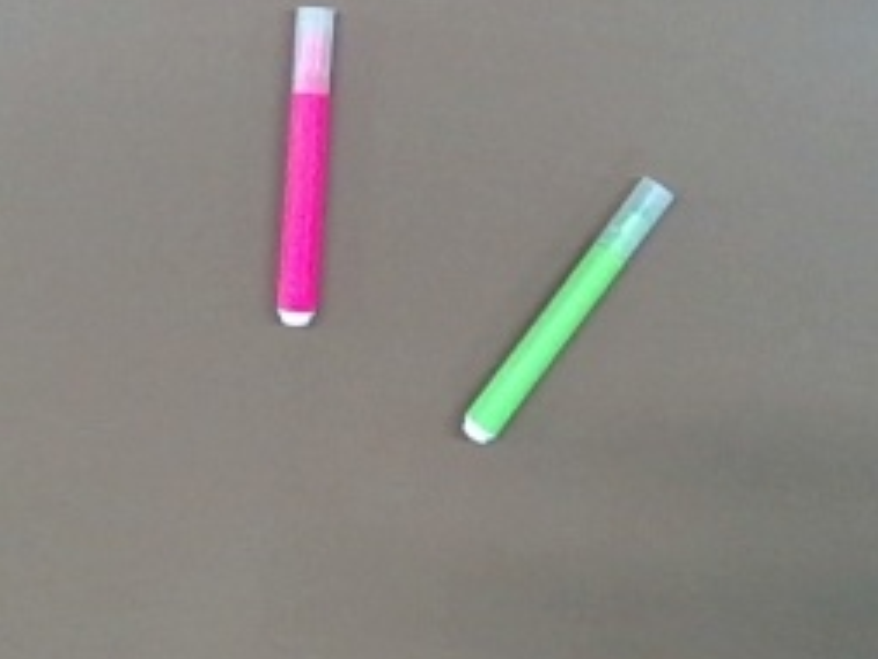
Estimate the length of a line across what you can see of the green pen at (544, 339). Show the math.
Physical size ≈ 13.5 cm
Edges: (470, 439), (662, 183)
Size in the image = √((662 - 470)² + (439 - 183)²) = 320 px
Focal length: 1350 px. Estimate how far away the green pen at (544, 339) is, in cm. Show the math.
Distance from the camera = focal length × physical size / size in the image = 1350 × 13.5 / 320 = 57.0 cm
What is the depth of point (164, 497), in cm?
58.7
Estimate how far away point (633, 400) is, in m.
0.58
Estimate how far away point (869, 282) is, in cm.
57.1
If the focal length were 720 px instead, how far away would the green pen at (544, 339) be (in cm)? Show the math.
Distance from the camera = focal length × physical size / size in the image = 720 × 13.5 / 320 = 30.4 cm
